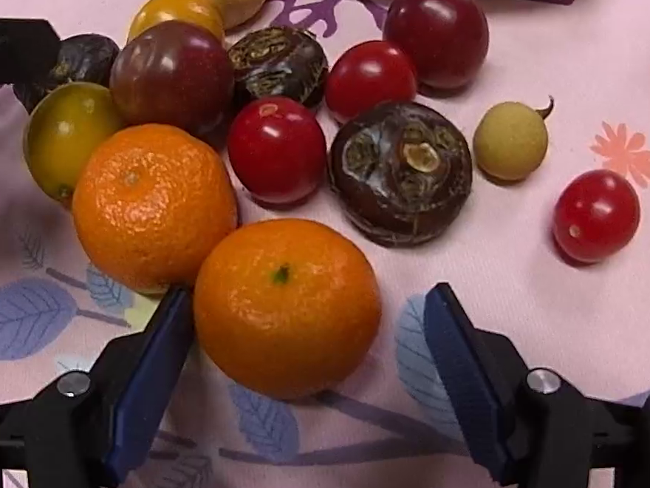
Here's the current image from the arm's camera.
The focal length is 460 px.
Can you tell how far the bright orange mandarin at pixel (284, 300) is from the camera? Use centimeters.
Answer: 9 cm
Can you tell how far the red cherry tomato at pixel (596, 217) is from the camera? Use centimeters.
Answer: 11 cm
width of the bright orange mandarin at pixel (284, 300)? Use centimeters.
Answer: 4 cm
